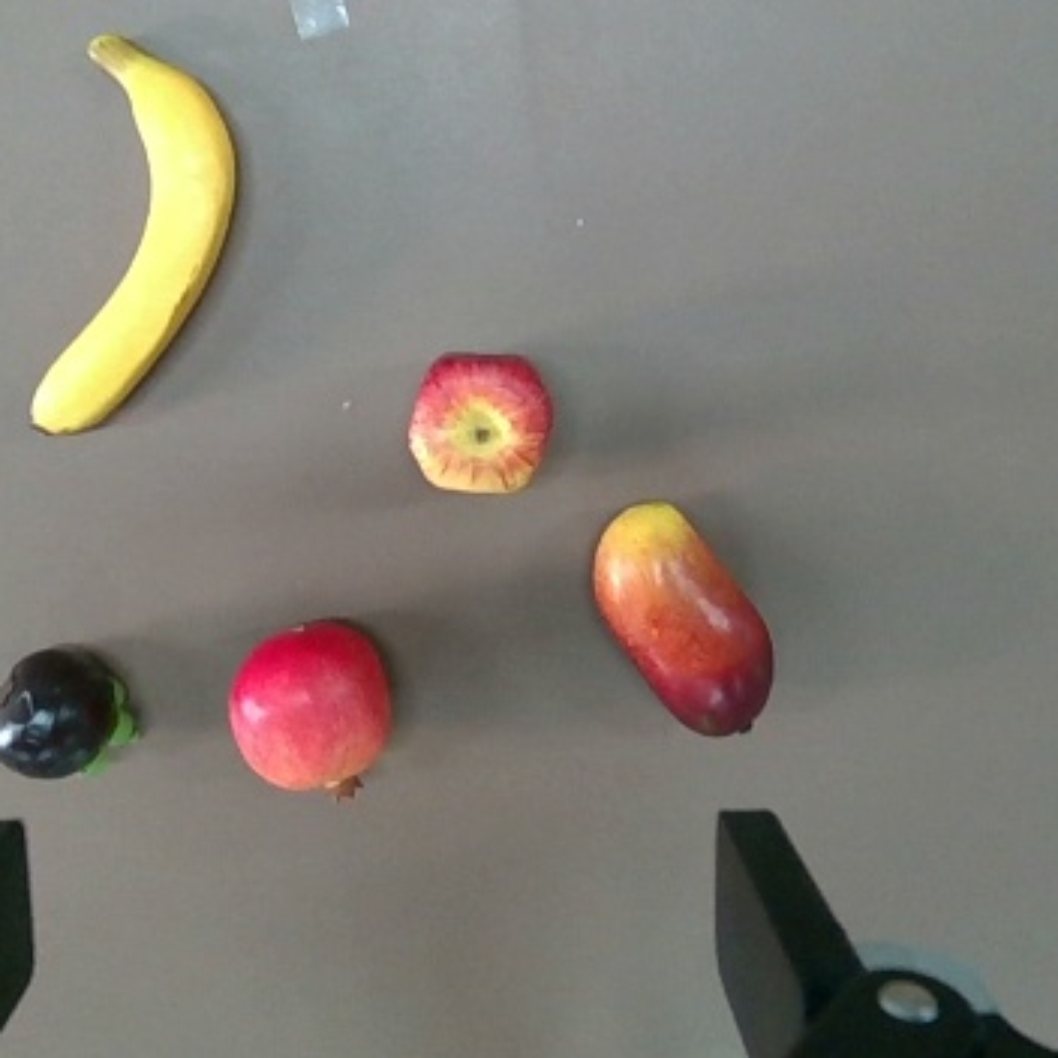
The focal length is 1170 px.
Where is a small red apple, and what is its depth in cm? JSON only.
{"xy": [479, 422], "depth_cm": 51.6}
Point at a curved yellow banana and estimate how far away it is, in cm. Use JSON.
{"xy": [151, 241], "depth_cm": 53.3}
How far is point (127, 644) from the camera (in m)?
0.605
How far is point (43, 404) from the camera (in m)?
0.549
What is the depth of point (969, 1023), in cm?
9.9
